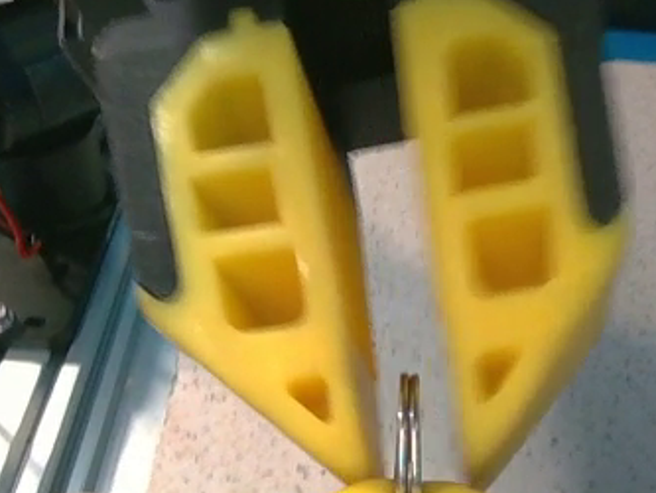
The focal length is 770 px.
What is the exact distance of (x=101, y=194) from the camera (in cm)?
44.3

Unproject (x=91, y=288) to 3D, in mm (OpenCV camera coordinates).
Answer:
(-128, 23, 435)

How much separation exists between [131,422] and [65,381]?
40mm

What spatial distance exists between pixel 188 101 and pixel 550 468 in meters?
0.312

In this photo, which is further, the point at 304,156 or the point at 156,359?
the point at 156,359

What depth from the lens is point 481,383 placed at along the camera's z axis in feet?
0.319

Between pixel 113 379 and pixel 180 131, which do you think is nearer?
pixel 180 131

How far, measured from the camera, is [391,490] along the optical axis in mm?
88

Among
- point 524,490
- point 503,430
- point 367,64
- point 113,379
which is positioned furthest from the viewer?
point 113,379

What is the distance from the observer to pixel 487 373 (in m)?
0.098

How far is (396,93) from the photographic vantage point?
0.147 m

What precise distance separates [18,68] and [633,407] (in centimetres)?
34.2

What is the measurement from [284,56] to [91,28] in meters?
0.039

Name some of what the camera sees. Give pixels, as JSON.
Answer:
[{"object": "thin metal ring", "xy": [410, 438]}]

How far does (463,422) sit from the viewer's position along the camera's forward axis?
95 mm

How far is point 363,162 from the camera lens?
529mm

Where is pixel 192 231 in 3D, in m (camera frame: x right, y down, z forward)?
(-0.018, -0.002, 0.104)

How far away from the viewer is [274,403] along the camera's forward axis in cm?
9.9
